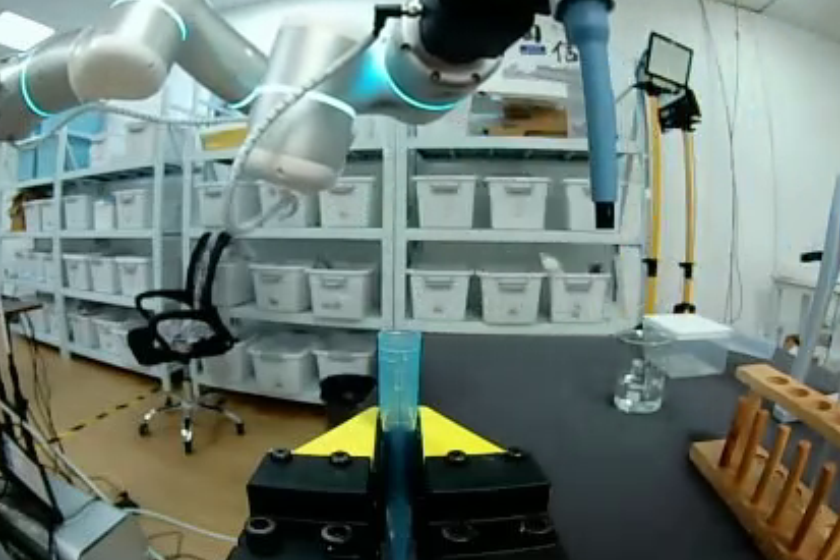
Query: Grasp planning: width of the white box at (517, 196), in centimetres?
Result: roughly 25.0 centimetres
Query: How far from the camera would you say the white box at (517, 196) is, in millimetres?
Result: That's 1839 millimetres.
